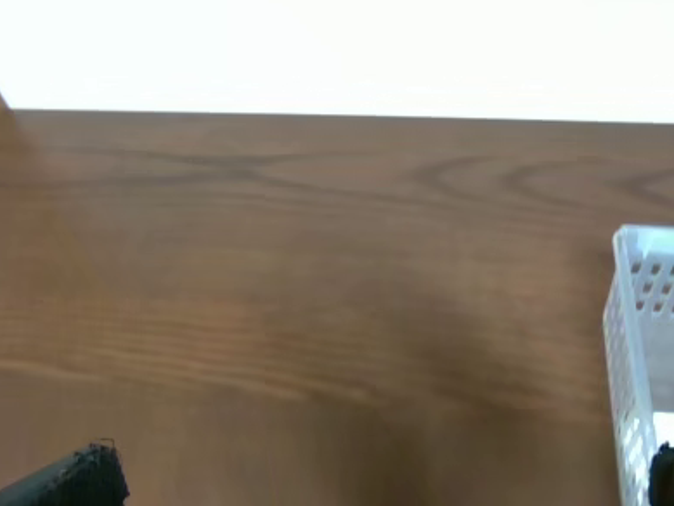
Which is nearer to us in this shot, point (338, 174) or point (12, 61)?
point (338, 174)
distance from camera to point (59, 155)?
0.645 m
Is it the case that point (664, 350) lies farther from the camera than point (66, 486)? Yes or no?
yes
